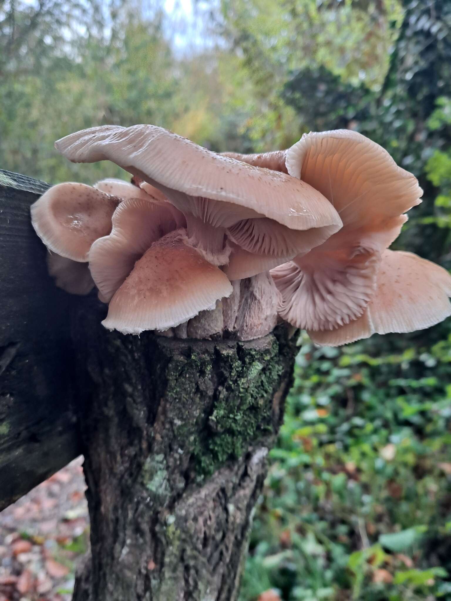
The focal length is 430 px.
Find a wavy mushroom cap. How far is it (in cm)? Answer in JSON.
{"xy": [216, 190], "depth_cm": 17.5}
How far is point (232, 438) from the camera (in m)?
0.256
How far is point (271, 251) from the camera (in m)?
0.232
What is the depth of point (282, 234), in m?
0.226
